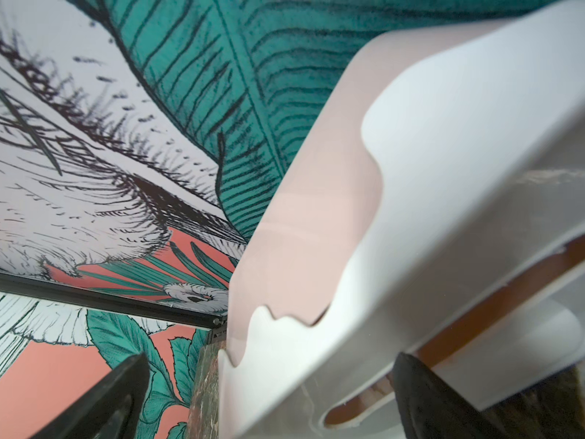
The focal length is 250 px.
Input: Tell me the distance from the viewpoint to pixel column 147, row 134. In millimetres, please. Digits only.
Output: 174
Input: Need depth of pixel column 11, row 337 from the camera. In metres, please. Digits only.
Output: 0.417
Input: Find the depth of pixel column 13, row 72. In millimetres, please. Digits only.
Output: 137
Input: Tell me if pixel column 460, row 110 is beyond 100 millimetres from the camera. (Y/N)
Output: N
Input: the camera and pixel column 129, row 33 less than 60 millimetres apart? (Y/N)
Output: N
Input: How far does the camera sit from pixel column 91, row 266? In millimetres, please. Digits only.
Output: 397
